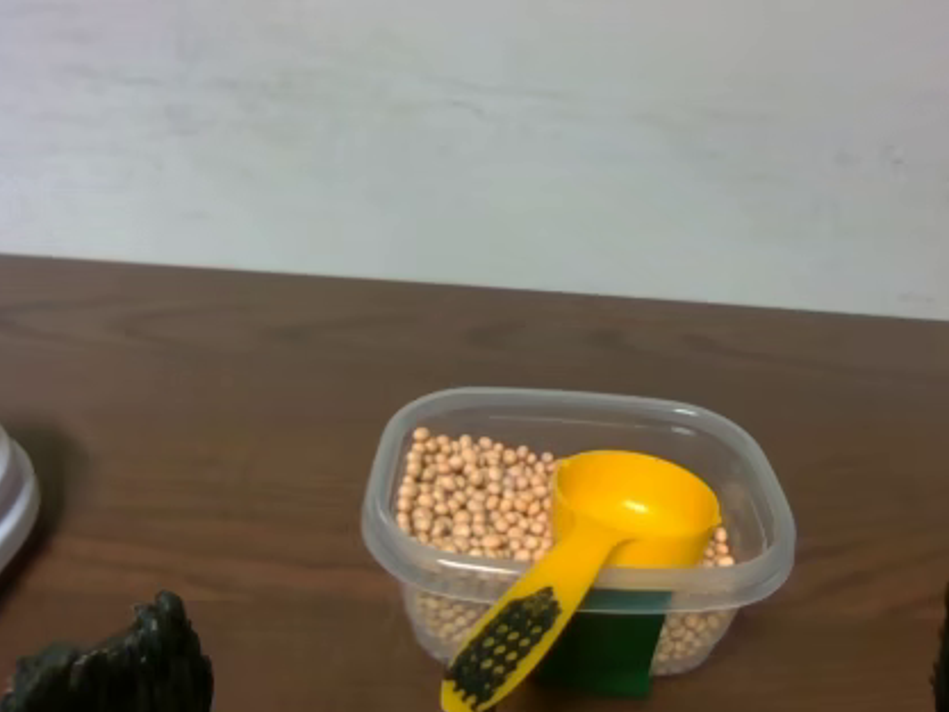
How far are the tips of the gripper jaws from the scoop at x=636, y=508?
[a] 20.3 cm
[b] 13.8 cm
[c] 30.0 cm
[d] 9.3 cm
[a] 20.3 cm
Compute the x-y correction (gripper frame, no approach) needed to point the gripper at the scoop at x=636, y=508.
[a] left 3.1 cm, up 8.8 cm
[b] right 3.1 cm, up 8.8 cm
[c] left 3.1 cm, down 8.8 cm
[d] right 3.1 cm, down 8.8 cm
[d] right 3.1 cm, down 8.8 cm
